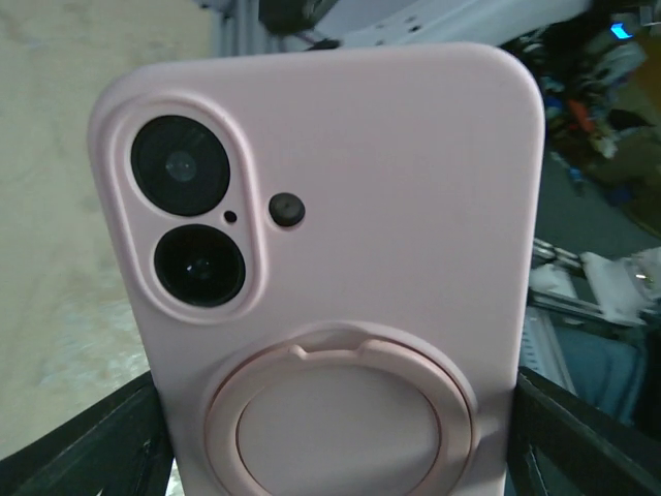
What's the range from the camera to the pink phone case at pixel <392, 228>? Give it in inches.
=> 2.6 inches
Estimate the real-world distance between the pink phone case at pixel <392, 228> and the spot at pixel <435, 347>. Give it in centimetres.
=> 2.3 centimetres
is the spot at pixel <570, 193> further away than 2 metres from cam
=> yes
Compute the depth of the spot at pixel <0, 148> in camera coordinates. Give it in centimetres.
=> 30.0 centimetres
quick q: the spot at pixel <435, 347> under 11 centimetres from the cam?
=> yes
